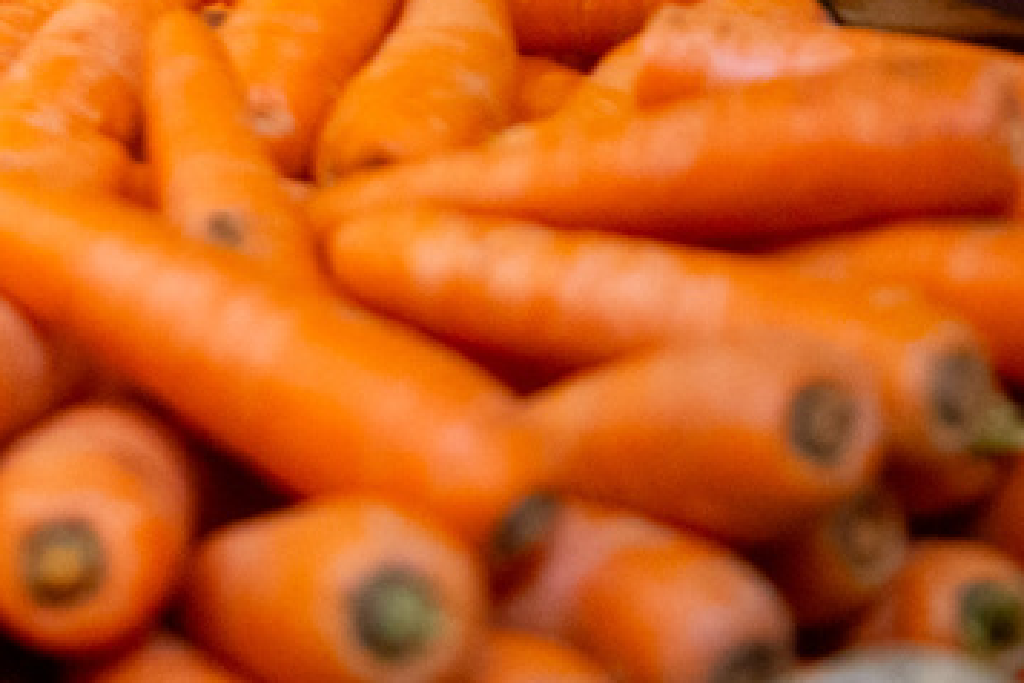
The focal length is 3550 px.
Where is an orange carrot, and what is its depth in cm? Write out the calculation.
Pixel: (738, 162)
Opposite edges: (308, 202), (1019, 133)
Span in pixels = sqrt((1019 - 308)**2 + (202 - 133)**2) = 714 px
Real span ~ 16.2 cm
Depth = focal length * real span / span in pixels = 3550 * 16.2 / 714 = 80.5 cm
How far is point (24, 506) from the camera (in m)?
0.732
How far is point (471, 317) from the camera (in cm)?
79.2
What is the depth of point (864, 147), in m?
0.792
